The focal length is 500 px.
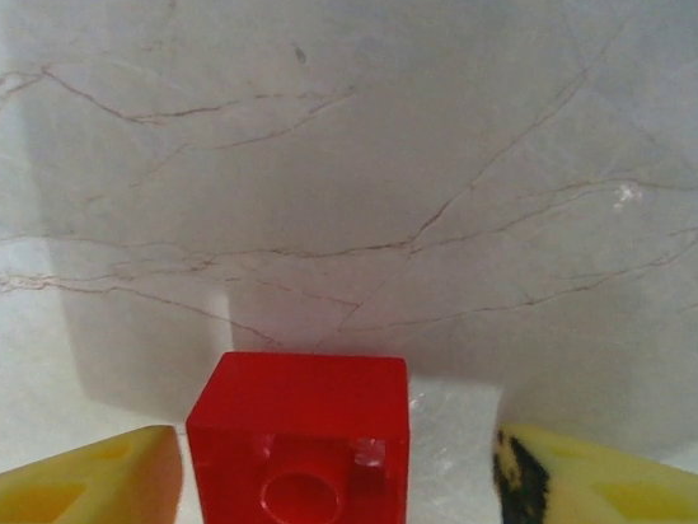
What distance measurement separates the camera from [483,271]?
0.081 m

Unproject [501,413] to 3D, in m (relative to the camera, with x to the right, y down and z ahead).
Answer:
(0.028, 0.028, 0.092)

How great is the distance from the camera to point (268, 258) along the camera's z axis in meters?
0.083

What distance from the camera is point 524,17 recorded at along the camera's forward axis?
0.067 m

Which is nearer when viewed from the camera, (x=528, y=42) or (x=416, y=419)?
(x=528, y=42)

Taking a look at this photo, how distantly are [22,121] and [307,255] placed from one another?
5.0 centimetres

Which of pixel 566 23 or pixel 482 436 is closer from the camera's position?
pixel 566 23

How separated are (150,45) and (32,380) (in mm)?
71

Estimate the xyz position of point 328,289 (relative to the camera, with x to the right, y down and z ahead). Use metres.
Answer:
(-0.004, 0.005, 0.085)

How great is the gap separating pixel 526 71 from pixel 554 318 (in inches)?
1.55

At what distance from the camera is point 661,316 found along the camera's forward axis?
0.270 feet

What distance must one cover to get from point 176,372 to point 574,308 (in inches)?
2.83

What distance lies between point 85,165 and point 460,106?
60mm

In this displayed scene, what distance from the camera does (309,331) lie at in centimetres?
8.8

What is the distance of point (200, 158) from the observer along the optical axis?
77 millimetres

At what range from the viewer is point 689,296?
3.17 inches

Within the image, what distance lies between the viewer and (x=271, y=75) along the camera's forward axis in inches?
2.83

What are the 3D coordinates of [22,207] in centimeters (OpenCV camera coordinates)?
(-5.6, -0.9, 8.3)

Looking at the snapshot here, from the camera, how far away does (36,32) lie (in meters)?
0.072

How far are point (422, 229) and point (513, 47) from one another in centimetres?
2.8
